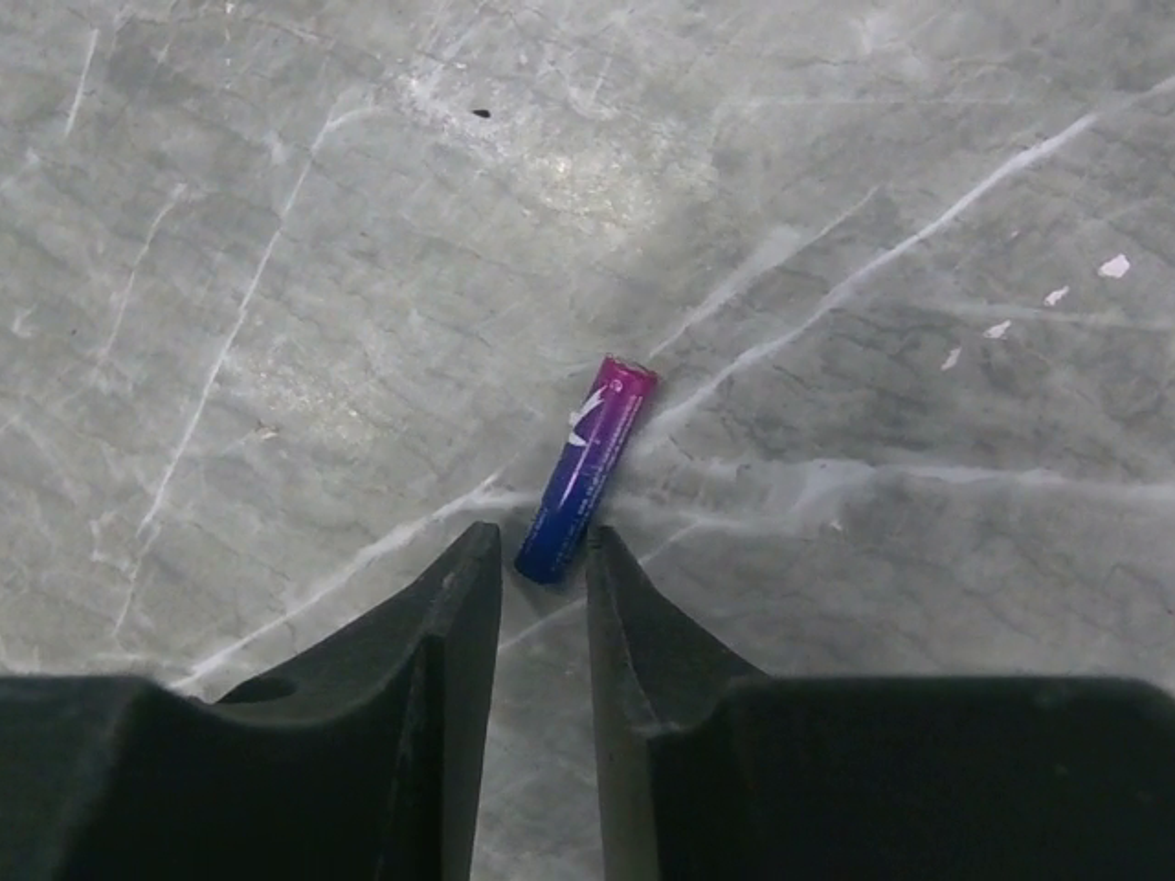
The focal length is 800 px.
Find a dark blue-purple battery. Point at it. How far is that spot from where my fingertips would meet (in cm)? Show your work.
Where the fingertips would meet: pixel (537, 537), depth: about 14.9 cm
Dark blue-purple battery: pixel (621, 386), depth: about 14.3 cm
Forward = object depth - fingertip depth = 14.3 - 14.9 = -0.6 cm
Right of the fingertips: about 1.5 cm
Down from the fingertips: about -2.8 cm
Straight-line distance = sqrt(forward^2 + right^2 + down^2) = sqrt((-0.6)^2 + 1.5^2 + (-2.8)^2) = 3.2 cm
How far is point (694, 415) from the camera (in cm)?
14.6
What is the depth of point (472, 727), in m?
0.106
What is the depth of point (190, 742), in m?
0.037
